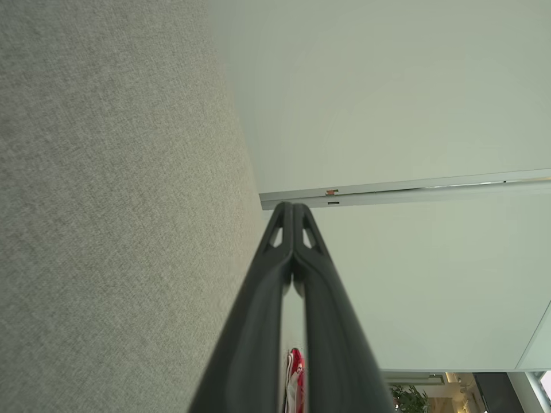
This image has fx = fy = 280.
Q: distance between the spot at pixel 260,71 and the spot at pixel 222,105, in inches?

13.7 in.

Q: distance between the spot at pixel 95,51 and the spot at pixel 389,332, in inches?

48.6 in.

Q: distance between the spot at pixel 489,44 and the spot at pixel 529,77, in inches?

4.6 in.

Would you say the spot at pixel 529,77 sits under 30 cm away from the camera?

No.

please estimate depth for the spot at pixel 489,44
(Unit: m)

0.533 m.

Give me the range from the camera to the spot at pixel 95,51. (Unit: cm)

15.8 cm.

